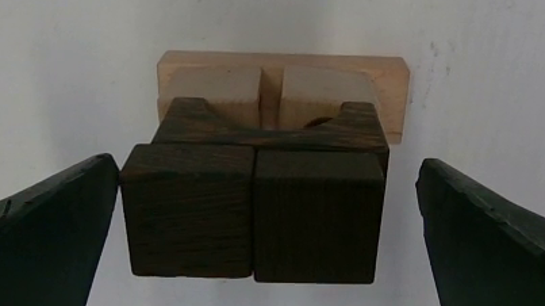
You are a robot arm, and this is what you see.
fingertips to the dark brown cube at x=187, y=205 ... 1.3 inches
